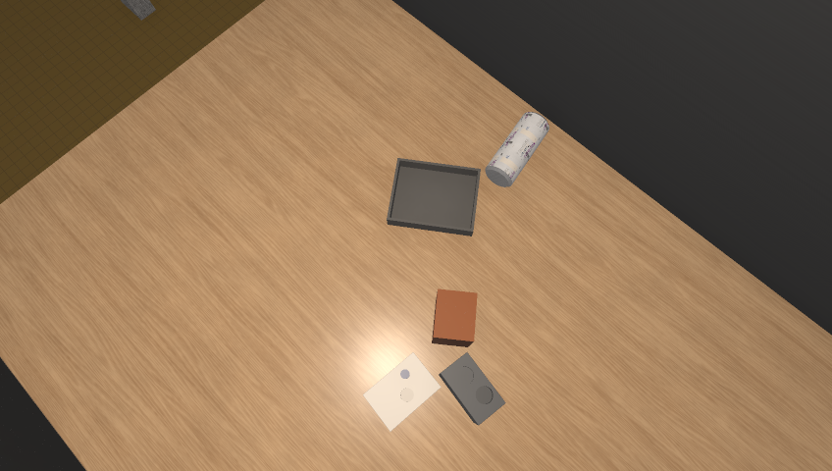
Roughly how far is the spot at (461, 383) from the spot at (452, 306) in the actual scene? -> 0.108 m.
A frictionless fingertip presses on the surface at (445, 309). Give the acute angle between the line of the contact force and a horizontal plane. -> 90°.
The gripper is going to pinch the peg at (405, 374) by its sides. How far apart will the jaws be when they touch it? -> 0.014 m.
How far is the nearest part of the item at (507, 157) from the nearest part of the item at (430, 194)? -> 0.007 m.
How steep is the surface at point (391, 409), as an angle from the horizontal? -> 0°.
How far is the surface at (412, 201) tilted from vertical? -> 90°.
